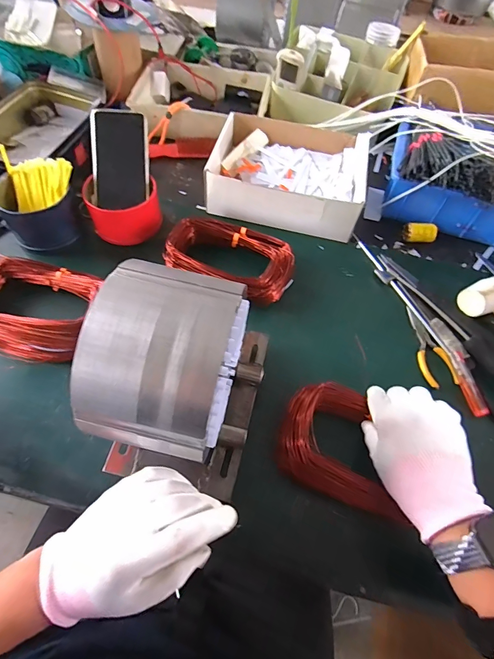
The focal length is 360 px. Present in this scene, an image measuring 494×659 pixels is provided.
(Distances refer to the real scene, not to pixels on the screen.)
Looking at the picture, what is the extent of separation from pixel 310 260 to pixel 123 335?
15.15 inches

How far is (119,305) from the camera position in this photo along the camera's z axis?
259 millimetres

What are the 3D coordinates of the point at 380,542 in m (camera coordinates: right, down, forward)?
(0.145, 0.231, 0.391)

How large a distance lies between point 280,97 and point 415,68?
24.8 cm

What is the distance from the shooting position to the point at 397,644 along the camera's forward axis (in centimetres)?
86.5

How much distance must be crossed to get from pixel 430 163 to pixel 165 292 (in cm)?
48.9

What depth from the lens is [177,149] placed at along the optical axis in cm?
66.1

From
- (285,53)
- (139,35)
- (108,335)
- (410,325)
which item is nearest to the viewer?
(108,335)

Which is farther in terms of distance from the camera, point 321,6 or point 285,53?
point 321,6

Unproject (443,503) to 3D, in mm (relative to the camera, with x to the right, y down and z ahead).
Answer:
(167, 147, 307)

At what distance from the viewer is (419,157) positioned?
55.4 centimetres

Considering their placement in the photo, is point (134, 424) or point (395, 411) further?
point (395, 411)

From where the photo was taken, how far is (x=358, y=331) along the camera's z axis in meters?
0.518

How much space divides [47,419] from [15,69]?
0.784 m

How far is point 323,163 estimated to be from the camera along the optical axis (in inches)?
24.52

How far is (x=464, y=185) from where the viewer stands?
514mm

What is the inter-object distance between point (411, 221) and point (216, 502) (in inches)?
21.40

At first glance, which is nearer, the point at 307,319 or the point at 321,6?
the point at 307,319

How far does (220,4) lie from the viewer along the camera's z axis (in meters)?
0.761

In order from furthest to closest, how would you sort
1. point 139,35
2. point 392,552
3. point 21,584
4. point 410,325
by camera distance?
1. point 139,35
2. point 410,325
3. point 392,552
4. point 21,584

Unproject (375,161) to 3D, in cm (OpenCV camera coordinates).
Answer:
(24.9, -32.6, 70.2)

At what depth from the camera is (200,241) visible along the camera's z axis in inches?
21.84

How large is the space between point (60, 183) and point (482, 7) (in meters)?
1.269
